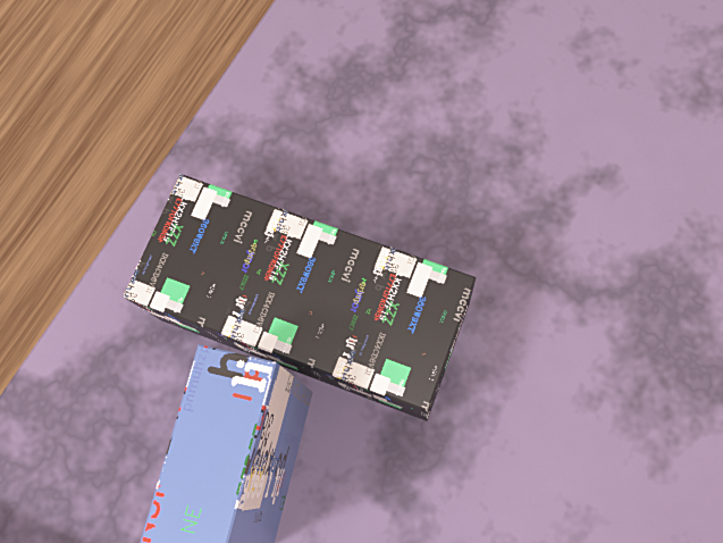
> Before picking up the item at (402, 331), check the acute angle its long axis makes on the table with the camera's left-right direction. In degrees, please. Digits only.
21
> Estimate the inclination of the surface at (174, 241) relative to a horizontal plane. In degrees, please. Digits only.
0
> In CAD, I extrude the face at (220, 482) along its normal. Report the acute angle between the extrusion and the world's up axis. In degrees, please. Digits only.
0
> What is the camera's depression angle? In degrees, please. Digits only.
75
